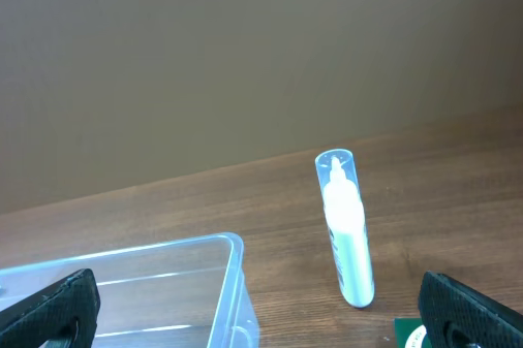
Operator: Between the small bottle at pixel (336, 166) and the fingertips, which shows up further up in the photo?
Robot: the small bottle at pixel (336, 166)
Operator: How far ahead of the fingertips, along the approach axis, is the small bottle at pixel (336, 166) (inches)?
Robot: 6.5
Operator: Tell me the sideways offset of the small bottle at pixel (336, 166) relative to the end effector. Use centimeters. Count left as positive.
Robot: -5.2
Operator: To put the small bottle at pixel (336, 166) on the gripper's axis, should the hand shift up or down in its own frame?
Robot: down
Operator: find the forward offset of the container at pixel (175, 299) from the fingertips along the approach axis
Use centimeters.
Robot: 16.5
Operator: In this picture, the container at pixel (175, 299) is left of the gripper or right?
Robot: left
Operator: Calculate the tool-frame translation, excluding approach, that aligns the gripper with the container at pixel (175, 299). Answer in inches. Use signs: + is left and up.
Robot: (3.5, -7.1)
